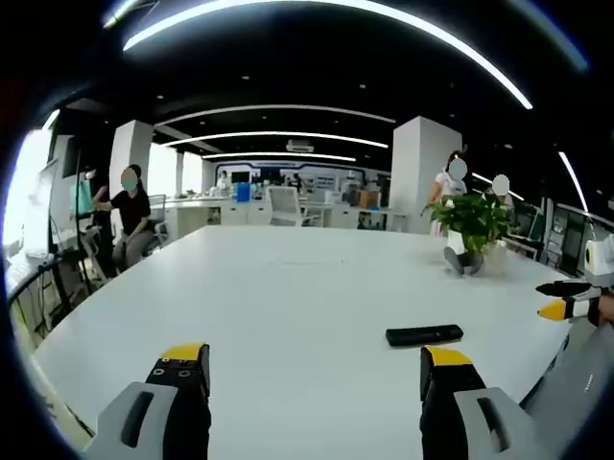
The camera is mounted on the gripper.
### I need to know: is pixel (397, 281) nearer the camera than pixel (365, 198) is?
Yep

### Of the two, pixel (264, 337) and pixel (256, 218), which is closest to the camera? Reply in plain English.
Looking at pixel (264, 337) and pixel (256, 218), what sits nearer the lens is pixel (264, 337).

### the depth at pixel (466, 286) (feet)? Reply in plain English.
The scene depth at pixel (466, 286) is 1.6 feet.

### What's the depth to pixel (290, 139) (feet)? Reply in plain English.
From the viewpoint of this photo, pixel (290, 139) is 16.0 feet away.

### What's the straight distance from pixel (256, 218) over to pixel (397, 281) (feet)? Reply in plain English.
The distance from pixel (256, 218) to pixel (397, 281) is 7.4 feet.

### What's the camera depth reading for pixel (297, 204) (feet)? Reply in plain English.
Relative to the camera, pixel (297, 204) sits at a depth of 6.7 feet.

